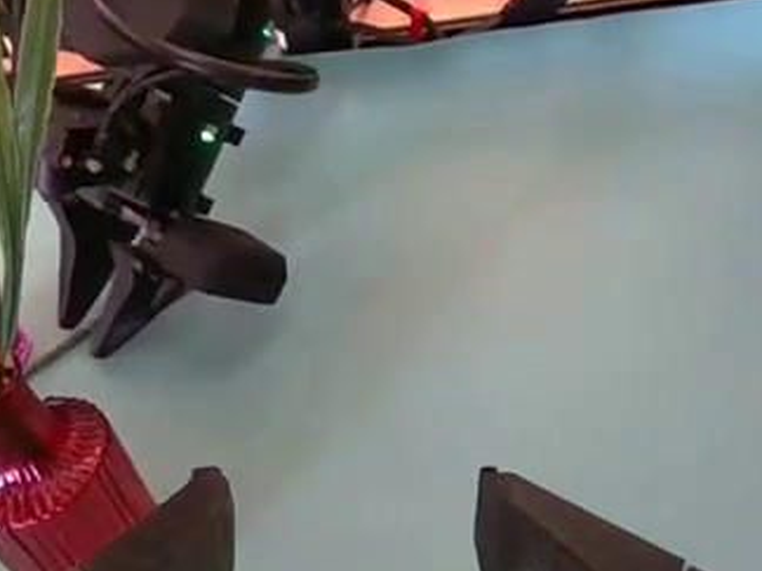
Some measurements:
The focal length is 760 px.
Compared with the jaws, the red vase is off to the left.
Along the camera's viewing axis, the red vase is 0.253 metres out.
